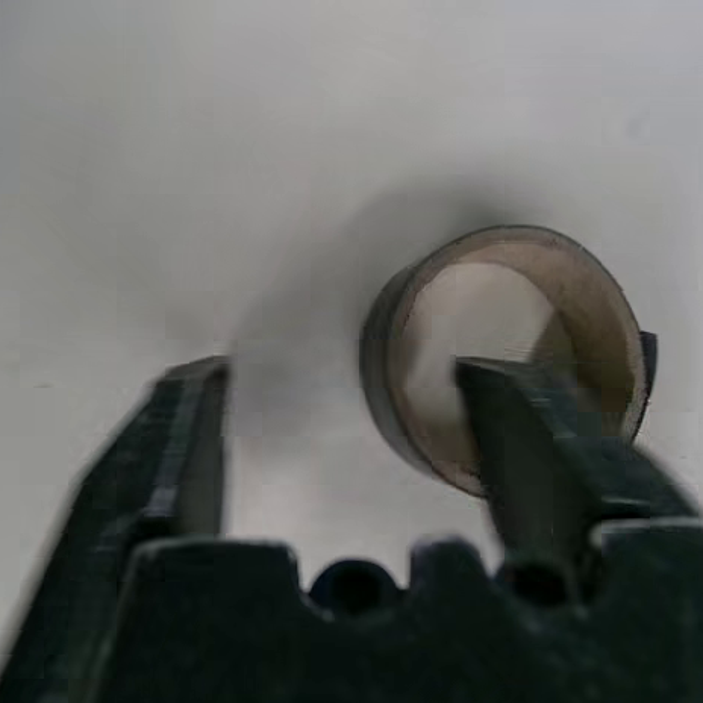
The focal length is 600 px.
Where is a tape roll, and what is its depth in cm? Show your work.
Location: (517, 294)
Endpoints: (368, 402), (631, 307)
Span in the image = sqrt((631 - 368)^2 + (402 - 307)^2) = 280 px
Real span: about 5.6 cm
Depth = focal length * real span / span in the image = 600 * 5.6 / 280 = 12.0 cm
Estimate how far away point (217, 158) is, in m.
0.114
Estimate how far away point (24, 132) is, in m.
0.108
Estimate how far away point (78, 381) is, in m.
0.109
